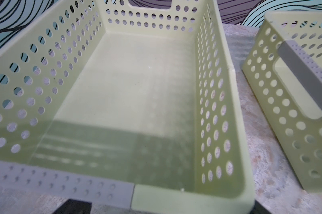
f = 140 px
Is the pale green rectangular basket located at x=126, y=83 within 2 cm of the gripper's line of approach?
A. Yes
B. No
B. No
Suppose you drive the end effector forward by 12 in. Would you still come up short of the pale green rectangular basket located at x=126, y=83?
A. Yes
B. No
B. No
